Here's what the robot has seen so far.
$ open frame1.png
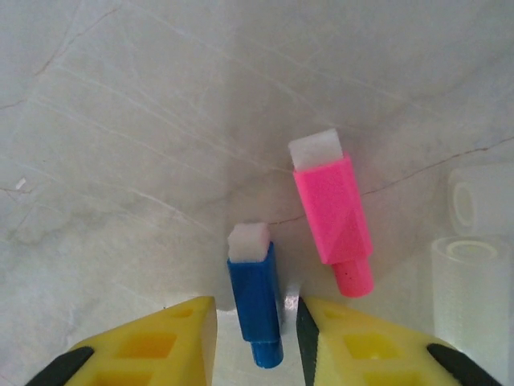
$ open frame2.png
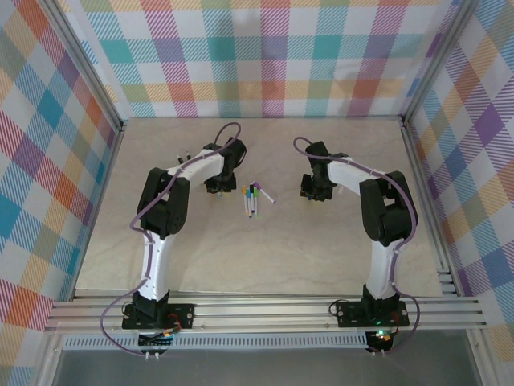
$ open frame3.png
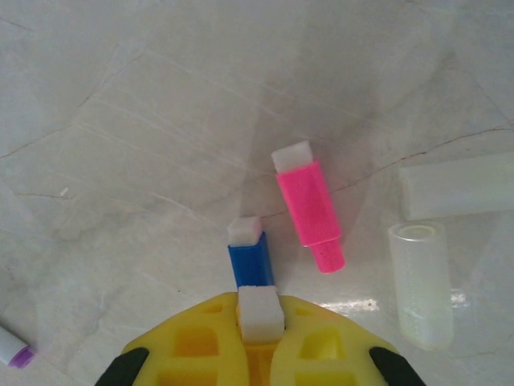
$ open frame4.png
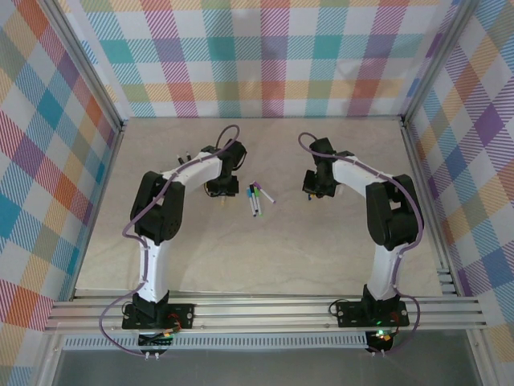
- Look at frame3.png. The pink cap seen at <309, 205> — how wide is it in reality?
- 0.5 inches
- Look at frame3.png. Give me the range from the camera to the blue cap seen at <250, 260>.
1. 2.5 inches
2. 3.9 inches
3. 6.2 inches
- 2
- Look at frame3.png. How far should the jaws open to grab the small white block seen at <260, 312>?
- 0.4 inches
